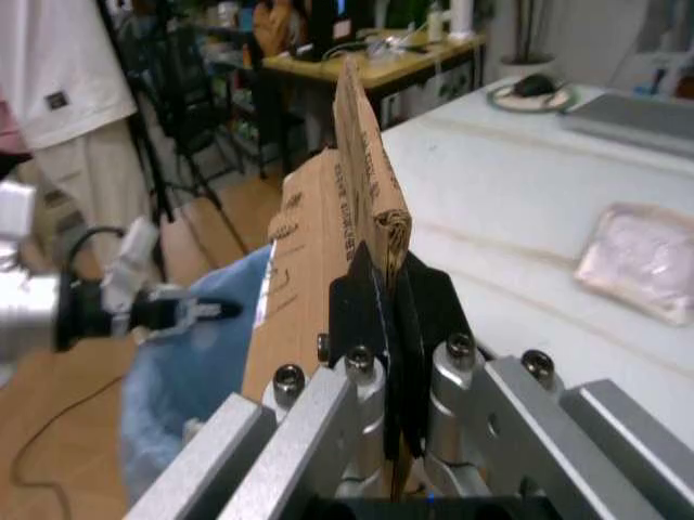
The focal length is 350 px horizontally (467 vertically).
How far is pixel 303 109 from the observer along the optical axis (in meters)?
2.25

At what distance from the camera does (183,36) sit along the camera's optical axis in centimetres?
335.7

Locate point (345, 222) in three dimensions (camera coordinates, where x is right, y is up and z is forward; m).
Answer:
(0.001, 0.017, 0.193)

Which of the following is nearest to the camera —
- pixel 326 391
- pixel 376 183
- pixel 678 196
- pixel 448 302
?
pixel 326 391

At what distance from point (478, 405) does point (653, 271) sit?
486 millimetres

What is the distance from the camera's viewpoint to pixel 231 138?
120.18 inches

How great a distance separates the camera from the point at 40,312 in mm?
317

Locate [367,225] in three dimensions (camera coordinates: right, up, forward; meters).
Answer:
(0.009, 0.011, 0.137)

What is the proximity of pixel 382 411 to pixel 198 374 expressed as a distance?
35.4 centimetres

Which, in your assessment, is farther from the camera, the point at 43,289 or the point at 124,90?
the point at 124,90

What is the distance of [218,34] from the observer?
3.21 m

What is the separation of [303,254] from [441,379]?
4.78 inches

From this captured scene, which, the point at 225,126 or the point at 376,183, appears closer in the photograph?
the point at 376,183

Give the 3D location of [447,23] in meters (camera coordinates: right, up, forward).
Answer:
(0.543, 0.944, 1.823)

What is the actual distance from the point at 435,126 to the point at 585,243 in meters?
0.46

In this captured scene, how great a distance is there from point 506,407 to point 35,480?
1731 mm

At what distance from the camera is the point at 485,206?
575 millimetres

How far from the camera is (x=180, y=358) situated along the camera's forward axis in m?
0.38

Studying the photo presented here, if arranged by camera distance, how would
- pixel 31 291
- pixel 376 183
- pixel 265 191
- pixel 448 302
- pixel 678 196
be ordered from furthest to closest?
pixel 265 191, pixel 678 196, pixel 31 291, pixel 376 183, pixel 448 302

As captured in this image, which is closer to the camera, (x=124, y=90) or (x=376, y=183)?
(x=376, y=183)

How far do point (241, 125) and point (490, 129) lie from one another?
2679 mm

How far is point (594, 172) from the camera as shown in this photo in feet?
1.97

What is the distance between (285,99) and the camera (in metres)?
2.24
